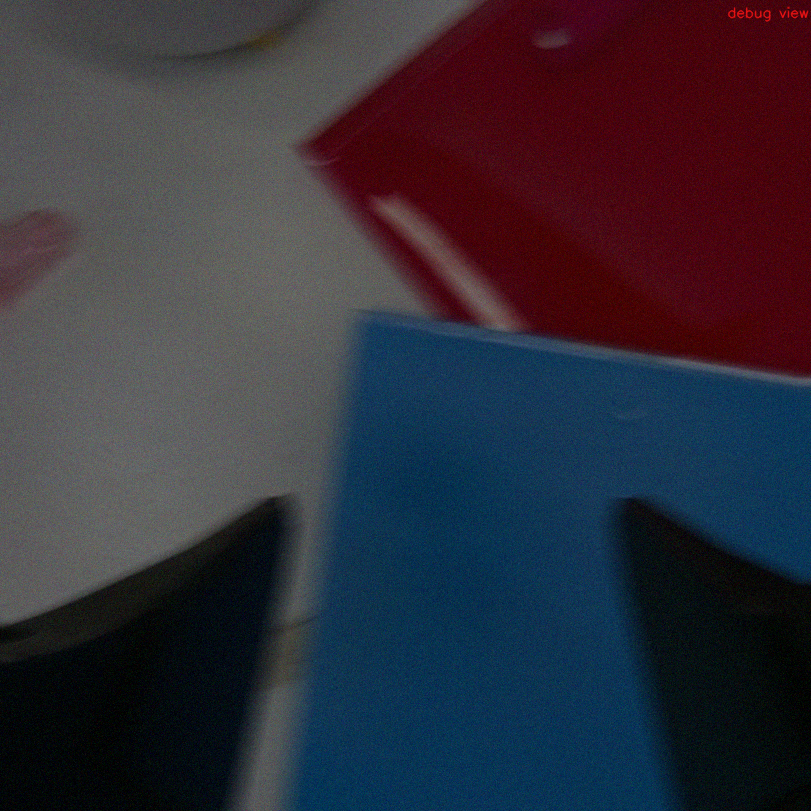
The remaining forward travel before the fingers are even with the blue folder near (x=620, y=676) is 0.017 m.
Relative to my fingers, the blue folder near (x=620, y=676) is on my right.
